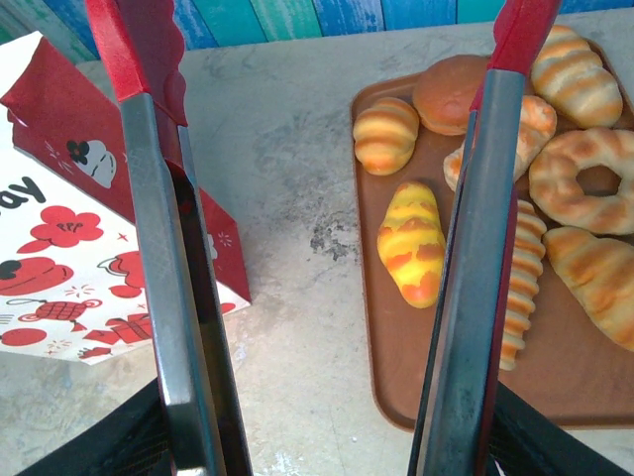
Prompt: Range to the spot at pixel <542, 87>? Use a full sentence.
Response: Looking through the camera, the spot at pixel <542, 87> is about 384 millimetres away.

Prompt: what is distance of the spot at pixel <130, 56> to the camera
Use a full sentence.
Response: The spot at pixel <130, 56> lies at roughly 77 millimetres from the camera.

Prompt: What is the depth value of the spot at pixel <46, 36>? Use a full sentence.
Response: The picture puts the spot at pixel <46, 36> at a depth of 726 millimetres.

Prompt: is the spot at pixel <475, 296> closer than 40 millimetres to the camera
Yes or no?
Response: no

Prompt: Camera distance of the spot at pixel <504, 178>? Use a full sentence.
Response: Measured from the camera, the spot at pixel <504, 178> is 67 millimetres away.

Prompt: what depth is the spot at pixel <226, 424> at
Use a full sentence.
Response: The distance from the camera to the spot at pixel <226, 424> is 77 millimetres.

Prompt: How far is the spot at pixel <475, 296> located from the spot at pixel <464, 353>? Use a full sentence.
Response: The spot at pixel <475, 296> and the spot at pixel <464, 353> are 9 millimetres apart.

